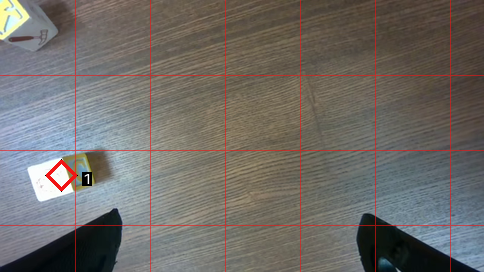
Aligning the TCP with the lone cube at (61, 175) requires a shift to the left.
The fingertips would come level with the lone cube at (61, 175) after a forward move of 90 millimetres.
